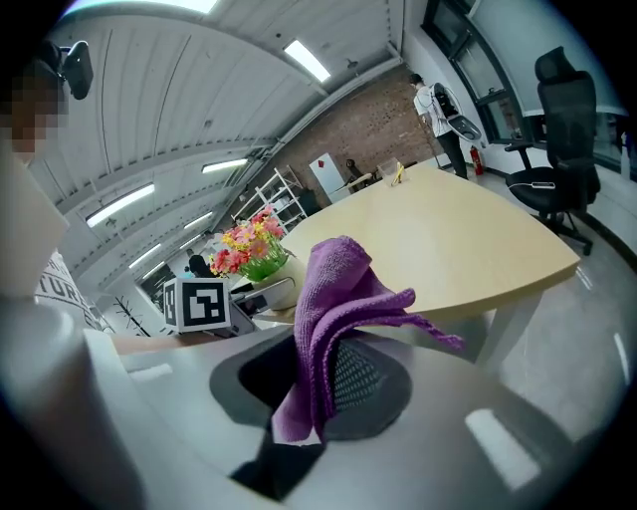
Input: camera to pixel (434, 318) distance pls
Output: 0.14m
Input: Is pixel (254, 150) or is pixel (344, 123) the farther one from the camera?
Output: pixel (254, 150)
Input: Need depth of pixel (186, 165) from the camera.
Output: 2.20m
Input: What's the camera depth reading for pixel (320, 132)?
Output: 3.33m
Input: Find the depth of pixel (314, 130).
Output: 3.36m
